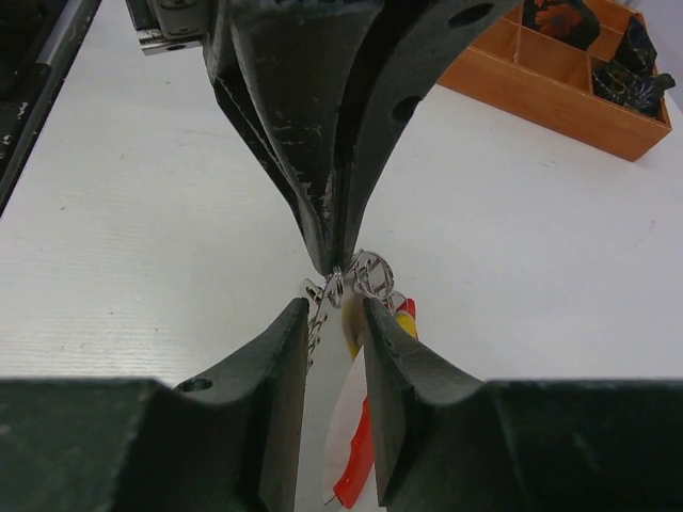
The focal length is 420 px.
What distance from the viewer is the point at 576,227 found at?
1.256 ft

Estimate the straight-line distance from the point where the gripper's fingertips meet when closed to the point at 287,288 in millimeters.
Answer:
140

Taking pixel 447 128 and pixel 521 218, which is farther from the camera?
pixel 447 128

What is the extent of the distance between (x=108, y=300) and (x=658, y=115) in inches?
21.31

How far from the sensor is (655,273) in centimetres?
37.4

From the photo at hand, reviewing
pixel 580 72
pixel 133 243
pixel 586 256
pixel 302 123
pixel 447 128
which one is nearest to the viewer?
pixel 302 123

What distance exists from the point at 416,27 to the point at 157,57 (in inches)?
15.13

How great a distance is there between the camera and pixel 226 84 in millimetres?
121

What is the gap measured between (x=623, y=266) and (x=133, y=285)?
1.310 ft

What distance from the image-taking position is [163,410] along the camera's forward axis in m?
0.034

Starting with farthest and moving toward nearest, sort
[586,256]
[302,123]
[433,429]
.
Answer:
1. [586,256]
2. [302,123]
3. [433,429]

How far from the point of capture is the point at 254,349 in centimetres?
9.6

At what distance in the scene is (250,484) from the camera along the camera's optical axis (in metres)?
0.062

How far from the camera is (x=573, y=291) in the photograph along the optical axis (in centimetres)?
34.1

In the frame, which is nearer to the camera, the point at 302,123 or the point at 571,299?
the point at 302,123

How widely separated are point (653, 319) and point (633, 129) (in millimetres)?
208

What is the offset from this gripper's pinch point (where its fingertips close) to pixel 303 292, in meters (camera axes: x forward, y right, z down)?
(0.137, -0.024, 0.007)

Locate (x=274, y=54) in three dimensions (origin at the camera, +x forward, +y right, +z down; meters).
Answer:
(0.064, -0.010, -0.031)

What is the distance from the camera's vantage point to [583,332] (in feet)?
1.055

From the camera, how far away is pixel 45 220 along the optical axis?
27.2 centimetres

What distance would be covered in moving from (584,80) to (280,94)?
0.488 metres

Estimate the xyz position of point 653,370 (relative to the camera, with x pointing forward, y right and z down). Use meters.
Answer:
(0.317, 0.240, 0.087)

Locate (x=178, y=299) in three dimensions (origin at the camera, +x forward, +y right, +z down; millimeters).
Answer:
(264, -103, 27)

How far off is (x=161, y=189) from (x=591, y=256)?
0.363 m

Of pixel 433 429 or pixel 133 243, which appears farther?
pixel 133 243

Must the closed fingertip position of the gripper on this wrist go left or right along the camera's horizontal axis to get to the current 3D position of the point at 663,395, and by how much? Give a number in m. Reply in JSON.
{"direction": "right", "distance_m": 0.028}

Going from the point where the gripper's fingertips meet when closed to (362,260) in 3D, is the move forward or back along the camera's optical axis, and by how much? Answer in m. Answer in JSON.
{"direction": "forward", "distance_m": 0.034}
